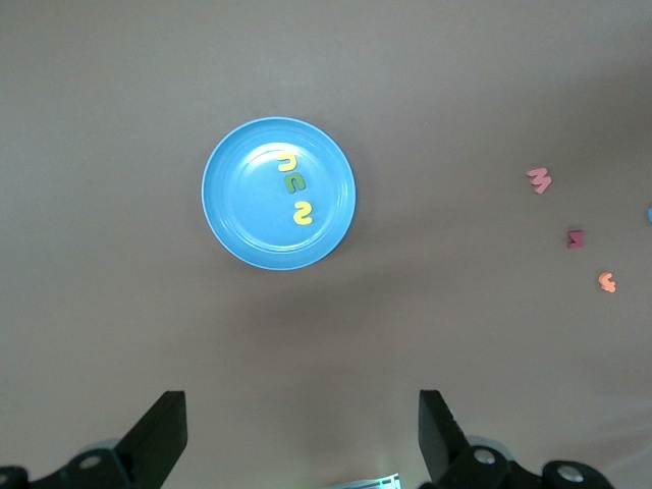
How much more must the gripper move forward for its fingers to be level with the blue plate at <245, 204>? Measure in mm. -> About 371 millimeters, forward only.
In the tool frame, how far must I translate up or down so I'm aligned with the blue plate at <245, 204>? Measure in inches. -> The gripper should go 3.5 inches up.
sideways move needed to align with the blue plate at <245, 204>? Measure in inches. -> I'd say 4.0 inches to the left.
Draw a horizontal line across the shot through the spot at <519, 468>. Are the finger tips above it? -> Yes.
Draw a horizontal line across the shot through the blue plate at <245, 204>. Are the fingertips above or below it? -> The fingertips appear below the blue plate at <245, 204> in the shot.
